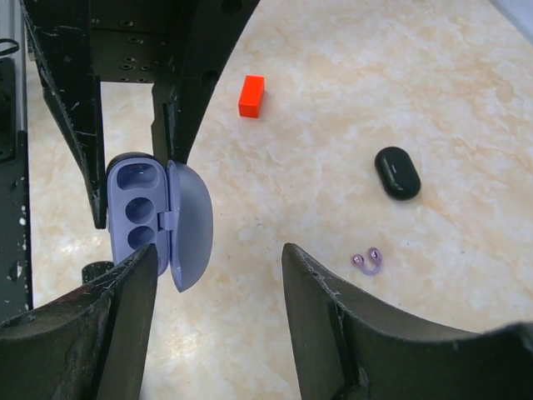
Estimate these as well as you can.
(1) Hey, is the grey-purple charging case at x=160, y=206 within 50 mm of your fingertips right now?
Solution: Yep
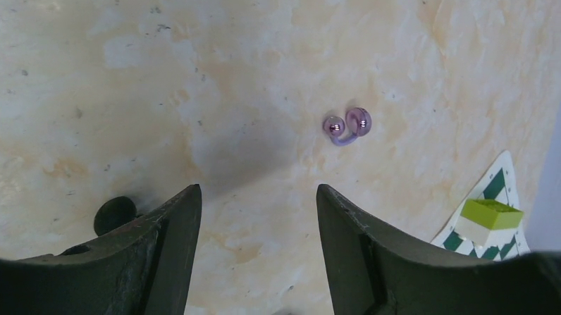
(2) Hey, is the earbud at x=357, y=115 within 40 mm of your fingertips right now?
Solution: Nope
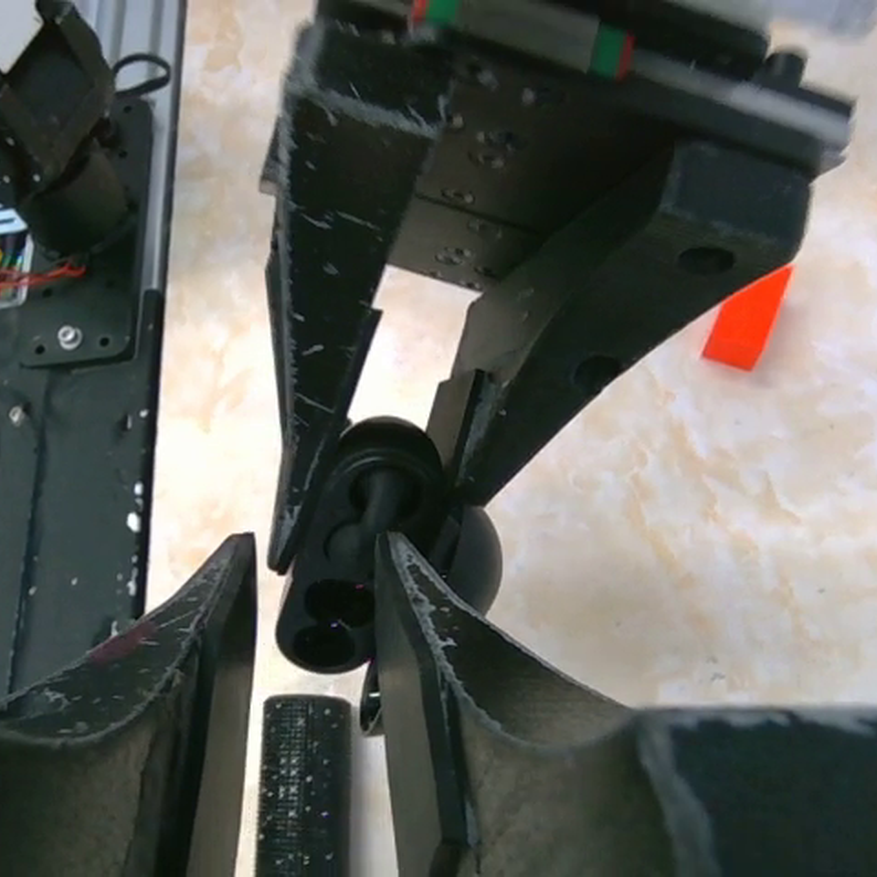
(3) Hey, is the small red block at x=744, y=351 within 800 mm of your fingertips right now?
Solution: Yep
